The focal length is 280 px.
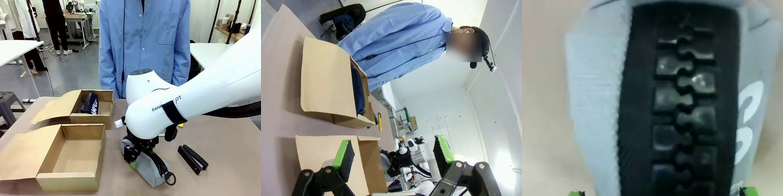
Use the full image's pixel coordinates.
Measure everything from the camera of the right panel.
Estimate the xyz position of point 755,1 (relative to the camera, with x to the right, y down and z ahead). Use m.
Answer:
(0.047, -0.045, 0.117)

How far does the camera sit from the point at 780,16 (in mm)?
122

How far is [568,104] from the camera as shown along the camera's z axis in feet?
0.492

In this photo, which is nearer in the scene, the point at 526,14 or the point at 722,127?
the point at 722,127

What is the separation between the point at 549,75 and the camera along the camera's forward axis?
143mm

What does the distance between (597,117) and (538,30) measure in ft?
0.270

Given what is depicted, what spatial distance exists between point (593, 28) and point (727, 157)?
0.168ft

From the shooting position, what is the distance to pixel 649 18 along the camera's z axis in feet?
0.238

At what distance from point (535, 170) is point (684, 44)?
152 millimetres

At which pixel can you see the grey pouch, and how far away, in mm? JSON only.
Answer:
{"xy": [675, 127], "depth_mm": 68}

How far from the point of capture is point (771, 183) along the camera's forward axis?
168 mm

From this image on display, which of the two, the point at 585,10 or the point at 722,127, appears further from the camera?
the point at 585,10

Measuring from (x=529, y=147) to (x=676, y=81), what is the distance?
0.136 m

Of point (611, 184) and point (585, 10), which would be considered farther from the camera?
point (585, 10)

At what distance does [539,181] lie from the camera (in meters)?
0.179

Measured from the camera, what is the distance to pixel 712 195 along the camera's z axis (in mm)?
72

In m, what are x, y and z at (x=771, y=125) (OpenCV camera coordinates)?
(0.069, 0.014, 0.148)

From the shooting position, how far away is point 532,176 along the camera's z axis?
177 mm
